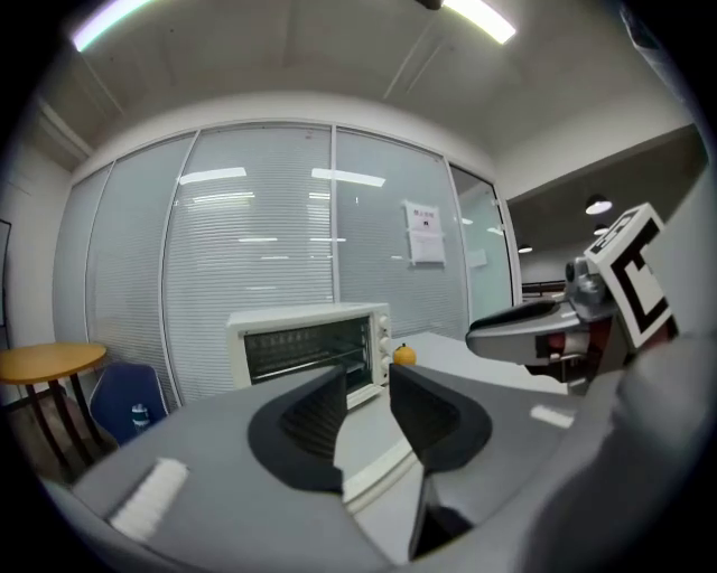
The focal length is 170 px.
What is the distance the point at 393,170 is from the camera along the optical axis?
1.14 metres

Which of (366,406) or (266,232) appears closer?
(366,406)

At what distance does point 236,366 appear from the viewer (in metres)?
0.24

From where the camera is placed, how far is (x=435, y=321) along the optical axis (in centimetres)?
114.9

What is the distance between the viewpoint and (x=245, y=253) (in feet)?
2.63

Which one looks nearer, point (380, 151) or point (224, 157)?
point (224, 157)

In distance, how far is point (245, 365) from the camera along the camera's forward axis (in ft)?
0.82

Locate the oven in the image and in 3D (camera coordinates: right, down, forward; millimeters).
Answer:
(309, 349), at (-183, 234, 570)

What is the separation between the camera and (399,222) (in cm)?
111.0

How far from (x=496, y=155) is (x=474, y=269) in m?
1.90

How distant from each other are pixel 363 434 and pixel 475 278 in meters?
1.72

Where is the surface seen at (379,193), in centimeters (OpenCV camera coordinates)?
(12.8, -63.7, 108.0)

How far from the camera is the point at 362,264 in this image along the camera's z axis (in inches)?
39.53

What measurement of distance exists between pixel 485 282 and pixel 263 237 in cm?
202.5

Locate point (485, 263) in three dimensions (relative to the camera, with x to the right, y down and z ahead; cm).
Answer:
(136.0, -23.2, 159.0)

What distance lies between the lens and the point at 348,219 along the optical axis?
99.7 centimetres

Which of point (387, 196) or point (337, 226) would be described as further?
point (387, 196)

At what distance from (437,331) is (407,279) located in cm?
46.2
